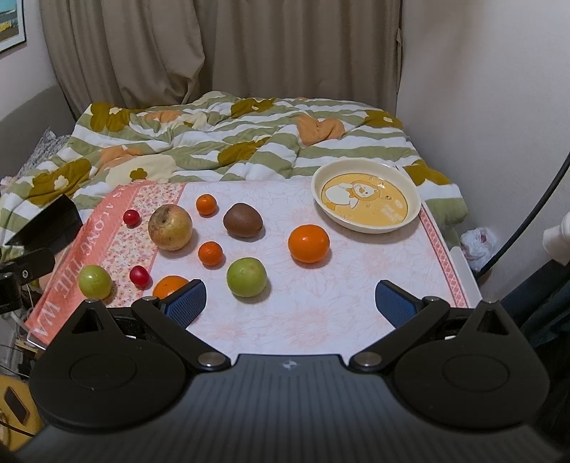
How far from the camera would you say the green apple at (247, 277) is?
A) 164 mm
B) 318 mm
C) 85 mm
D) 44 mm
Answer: B) 318 mm
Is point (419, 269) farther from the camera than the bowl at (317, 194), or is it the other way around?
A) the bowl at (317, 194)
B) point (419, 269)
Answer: A) the bowl at (317, 194)
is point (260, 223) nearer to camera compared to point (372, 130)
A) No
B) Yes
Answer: B) Yes
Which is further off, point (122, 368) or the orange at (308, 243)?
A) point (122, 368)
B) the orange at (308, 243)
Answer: B) the orange at (308, 243)
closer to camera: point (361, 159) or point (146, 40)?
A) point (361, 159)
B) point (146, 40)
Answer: A) point (361, 159)
